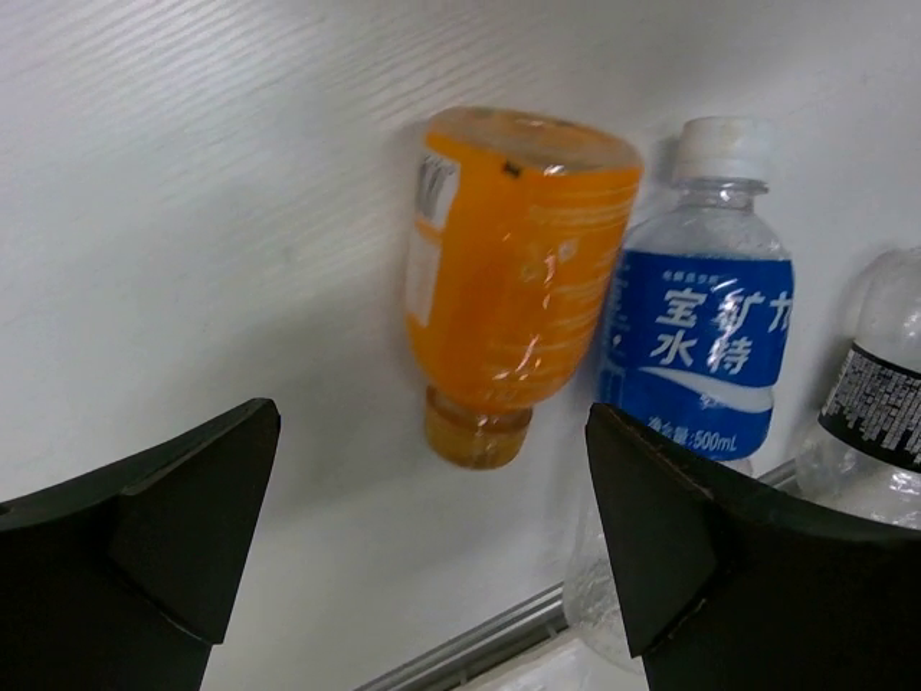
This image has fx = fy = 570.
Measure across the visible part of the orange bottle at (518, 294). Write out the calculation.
Real size ~ 6.0 cm
Opposite edges: (406, 267), (599, 315)
Size in pixels = sqrt((599 - 406)**2 + (315 - 267)**2) = 199 px
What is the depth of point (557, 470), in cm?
25.7
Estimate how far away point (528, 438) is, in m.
0.248
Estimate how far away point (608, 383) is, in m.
0.212
